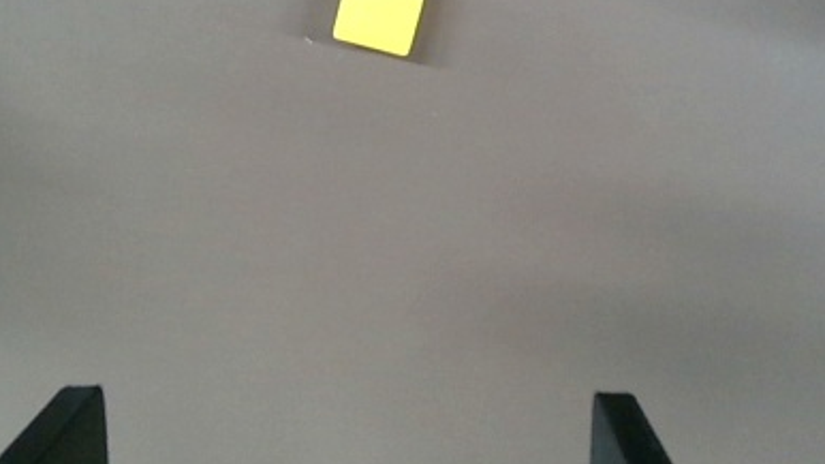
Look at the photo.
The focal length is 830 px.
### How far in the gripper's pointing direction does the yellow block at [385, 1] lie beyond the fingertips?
The gripper's remaining advance to be level with the yellow block at [385, 1] is 0.371 metres.

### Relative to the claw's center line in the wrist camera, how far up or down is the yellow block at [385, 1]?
To line the gripper up with the yellow block at [385, 1] in its own frame, it must move 0.088 metres up.

